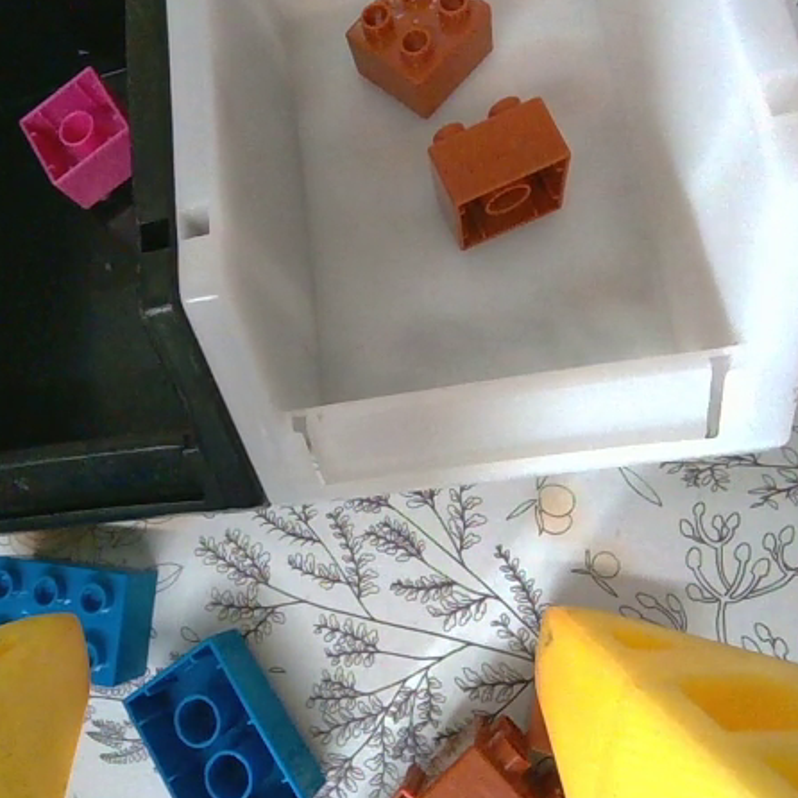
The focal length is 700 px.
Operator: If the camera image is displayed rotated a half-turn, which side, left or right, would the blue lego at (217, 730) be on relative to the orange lego at (496, 775)?
Robot: right
Operator: Suppose the picture is reflected across a vertical line. Would the orange lego at (496, 775) then sit to the left or right of the blue lego at (217, 730)?
Robot: left
Operator: Measuring distance in pixels from the image's bottom edge, which of the orange-brown lego at (419, 40) or the orange lego at (496, 775) is closer?
Robot: the orange lego
